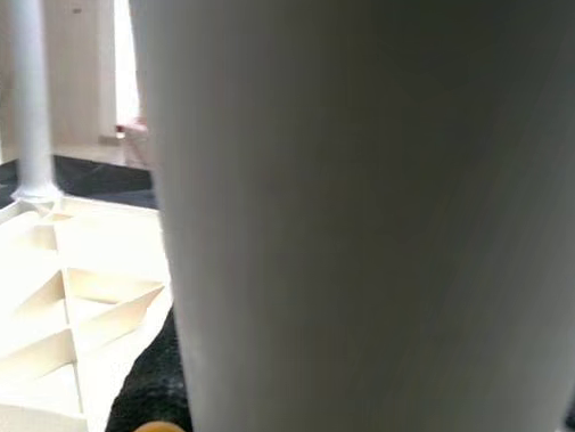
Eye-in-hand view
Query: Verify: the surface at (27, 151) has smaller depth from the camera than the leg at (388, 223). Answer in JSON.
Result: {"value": false}
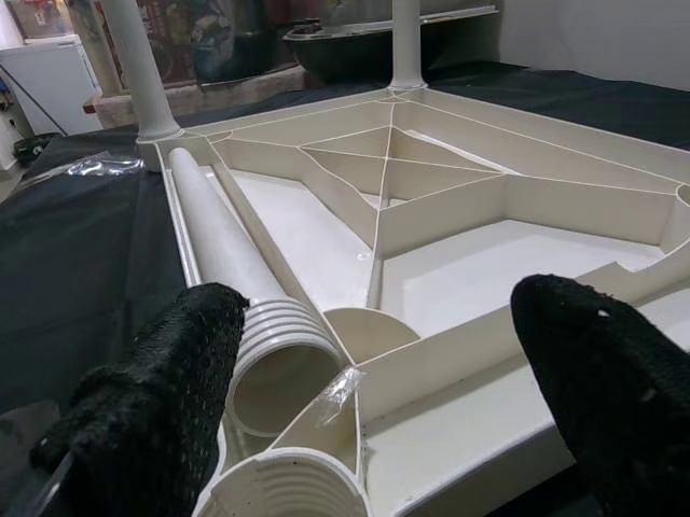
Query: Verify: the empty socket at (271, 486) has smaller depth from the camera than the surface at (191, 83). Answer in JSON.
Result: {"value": true}
